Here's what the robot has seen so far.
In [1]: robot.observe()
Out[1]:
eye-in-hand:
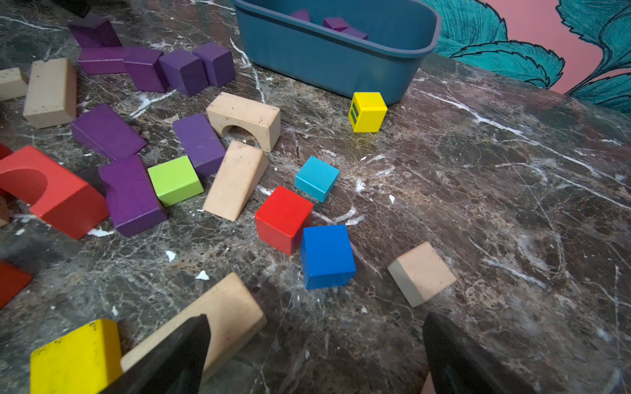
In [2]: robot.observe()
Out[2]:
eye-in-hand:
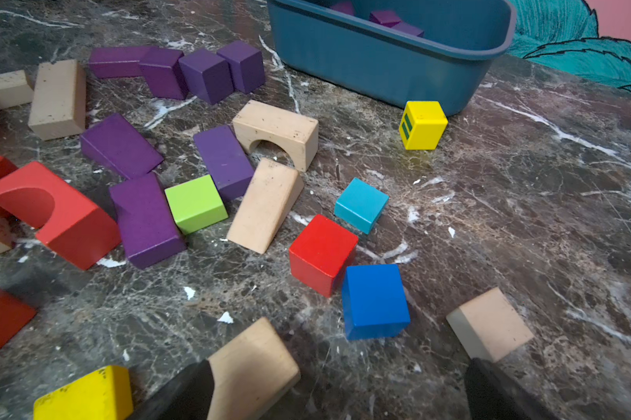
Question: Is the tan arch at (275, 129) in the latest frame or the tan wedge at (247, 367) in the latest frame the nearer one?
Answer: tan wedge

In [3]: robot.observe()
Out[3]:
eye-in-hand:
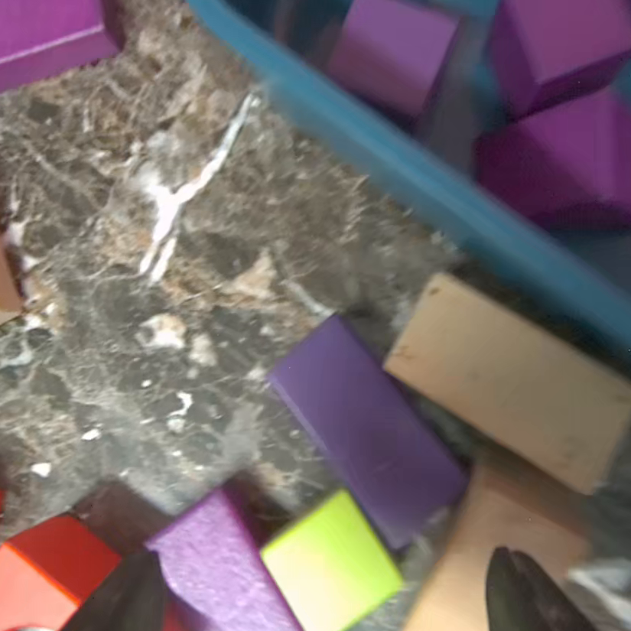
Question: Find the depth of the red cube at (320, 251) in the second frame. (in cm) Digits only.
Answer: 14

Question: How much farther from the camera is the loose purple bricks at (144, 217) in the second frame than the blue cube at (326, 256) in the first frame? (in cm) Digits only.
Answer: 3

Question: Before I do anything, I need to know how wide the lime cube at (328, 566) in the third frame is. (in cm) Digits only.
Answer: 3

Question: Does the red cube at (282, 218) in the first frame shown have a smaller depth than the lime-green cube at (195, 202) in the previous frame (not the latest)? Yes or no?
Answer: yes

